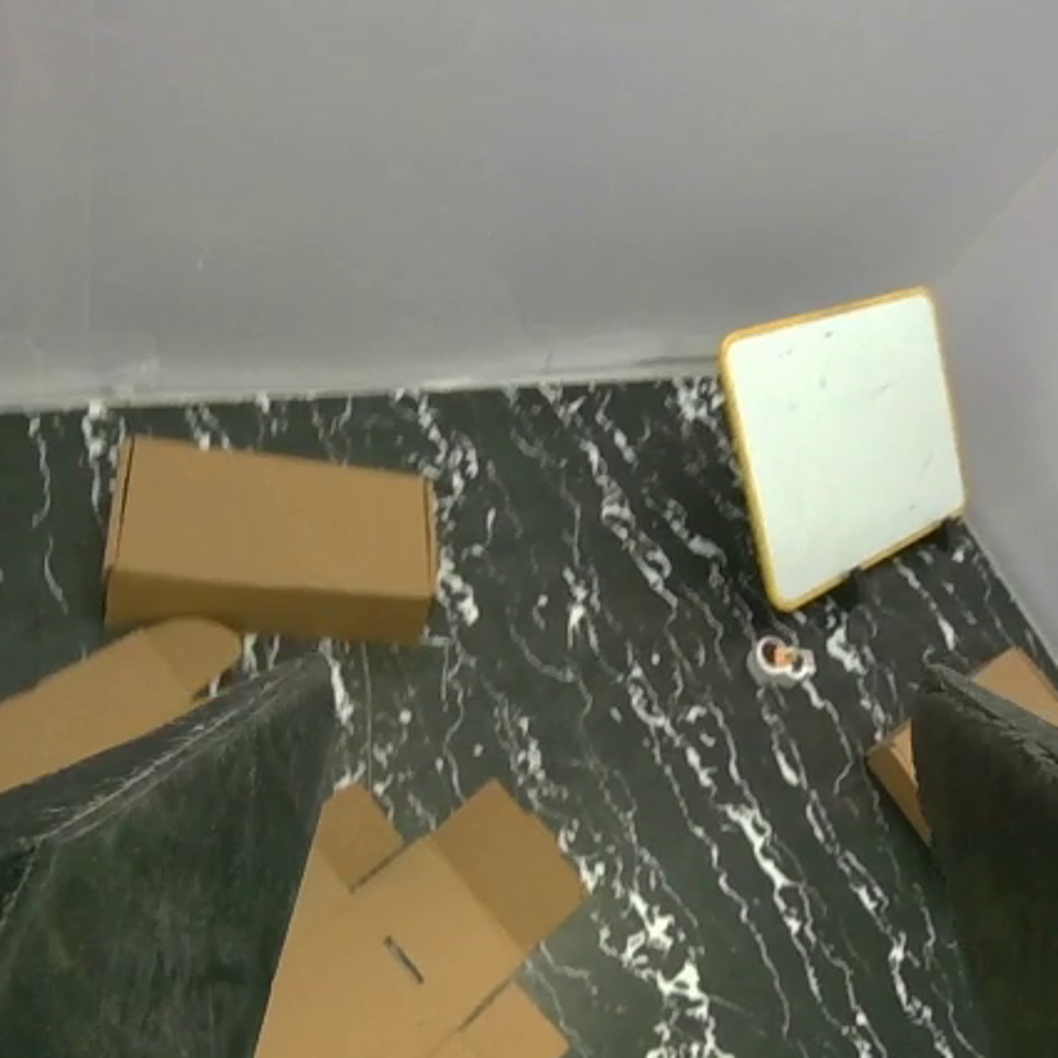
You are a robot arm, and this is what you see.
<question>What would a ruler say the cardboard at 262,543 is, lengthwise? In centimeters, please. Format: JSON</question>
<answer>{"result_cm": 18.0}</answer>
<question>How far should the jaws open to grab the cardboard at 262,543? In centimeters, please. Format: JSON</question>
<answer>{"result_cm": 10.6}</answer>
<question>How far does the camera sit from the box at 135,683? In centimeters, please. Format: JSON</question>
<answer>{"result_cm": 53.4}</answer>
